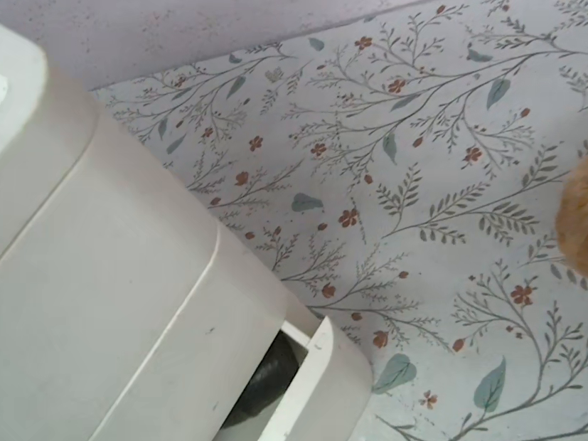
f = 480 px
how far is the dark microphone near x=267, y=382 from the surface at x=527, y=223 in real life
0.202 m
distance camera the dark microphone near x=267, y=382
0.277 m
Quick one: depth of the partly open bottom drawer near x=302, y=434?
0.256 m
How far is the surface at x=475, y=345 from where the picture was taken?
0.301 m
How far from the partly open bottom drawer near x=302, y=434 is the surface at x=533, y=80?
0.310 m
The surface at x=527, y=223 — depth?
0.324 m
How far from the camera would you say the surface at x=441, y=203 is?
0.361 m
Report the depth value at the surface at x=322, y=417.
0.267 m
